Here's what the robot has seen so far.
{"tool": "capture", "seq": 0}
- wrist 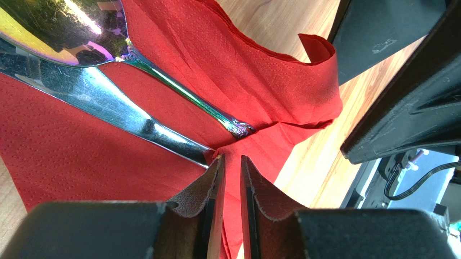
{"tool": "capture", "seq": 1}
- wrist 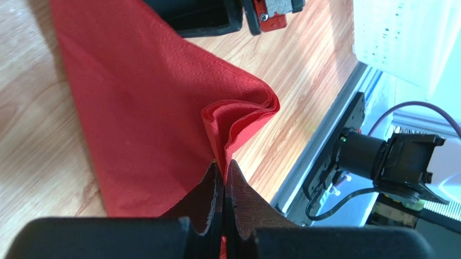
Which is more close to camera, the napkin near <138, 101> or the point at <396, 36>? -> The napkin near <138, 101>
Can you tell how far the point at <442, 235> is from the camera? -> 3662 mm
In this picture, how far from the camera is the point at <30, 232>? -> 32 mm
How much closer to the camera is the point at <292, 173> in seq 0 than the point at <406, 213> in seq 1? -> 3719 mm
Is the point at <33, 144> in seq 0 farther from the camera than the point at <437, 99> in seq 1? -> No
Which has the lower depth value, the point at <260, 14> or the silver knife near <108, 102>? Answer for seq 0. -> The silver knife near <108, 102>
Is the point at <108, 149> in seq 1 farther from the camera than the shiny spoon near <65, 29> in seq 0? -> Yes
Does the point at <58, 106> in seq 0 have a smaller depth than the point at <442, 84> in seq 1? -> Yes
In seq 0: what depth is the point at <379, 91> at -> 293 mm
